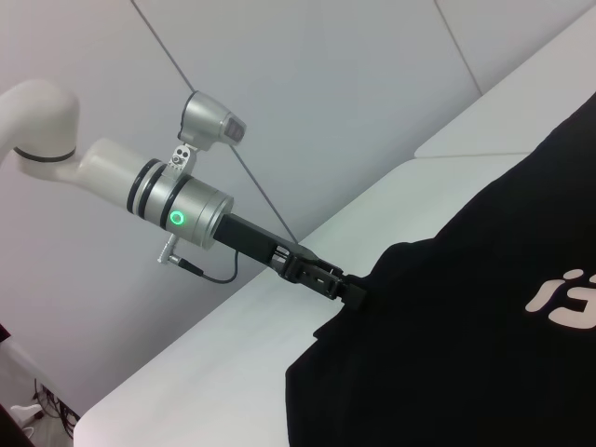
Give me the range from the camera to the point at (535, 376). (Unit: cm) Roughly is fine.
34cm
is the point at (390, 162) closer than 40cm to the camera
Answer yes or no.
no
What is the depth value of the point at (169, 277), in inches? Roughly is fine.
33in
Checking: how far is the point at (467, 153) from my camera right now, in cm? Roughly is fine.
74cm
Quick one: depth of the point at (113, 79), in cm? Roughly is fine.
77cm
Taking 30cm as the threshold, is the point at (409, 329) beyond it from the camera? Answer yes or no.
yes
